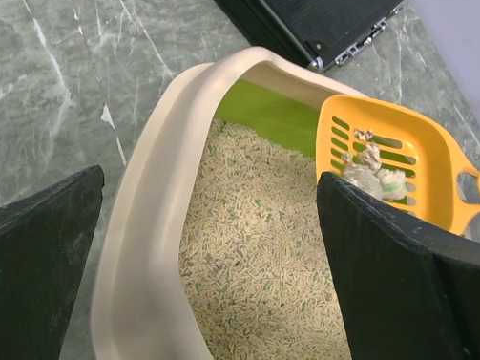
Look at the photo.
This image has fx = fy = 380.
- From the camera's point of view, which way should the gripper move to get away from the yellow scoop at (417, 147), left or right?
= left
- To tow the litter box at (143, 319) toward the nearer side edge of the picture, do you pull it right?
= no
